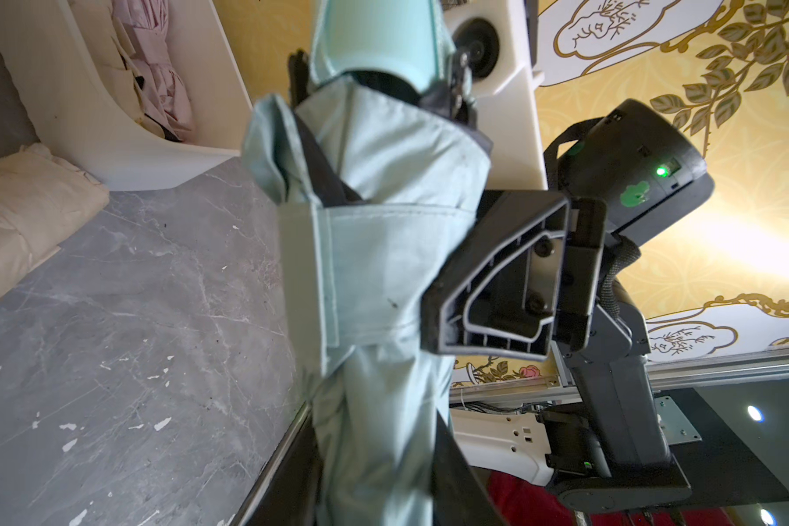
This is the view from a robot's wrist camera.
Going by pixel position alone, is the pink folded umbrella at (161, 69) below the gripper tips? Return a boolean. False
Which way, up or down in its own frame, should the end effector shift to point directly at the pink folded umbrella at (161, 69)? Up
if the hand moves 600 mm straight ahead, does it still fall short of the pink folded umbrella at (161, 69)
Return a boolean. False
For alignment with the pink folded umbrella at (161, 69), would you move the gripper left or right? Left
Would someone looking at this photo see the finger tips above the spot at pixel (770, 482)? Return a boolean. True
